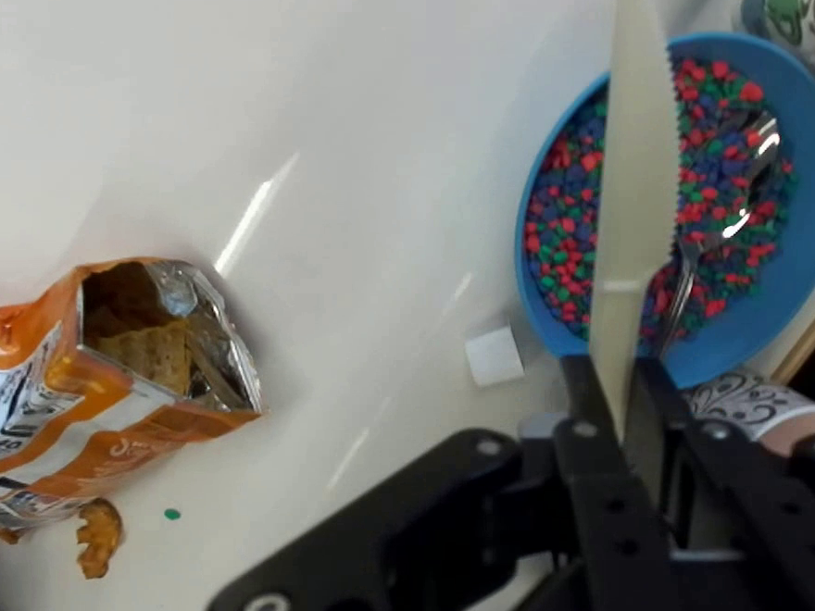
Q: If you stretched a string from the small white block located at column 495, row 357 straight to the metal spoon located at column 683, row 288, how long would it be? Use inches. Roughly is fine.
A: Around 4 inches
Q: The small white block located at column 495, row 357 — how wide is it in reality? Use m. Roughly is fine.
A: Around 0.03 metres
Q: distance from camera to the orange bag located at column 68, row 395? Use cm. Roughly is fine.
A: Around 25 centimetres
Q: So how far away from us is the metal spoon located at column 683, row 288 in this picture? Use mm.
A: Around 325 millimetres
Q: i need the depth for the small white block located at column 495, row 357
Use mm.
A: Around 375 millimetres
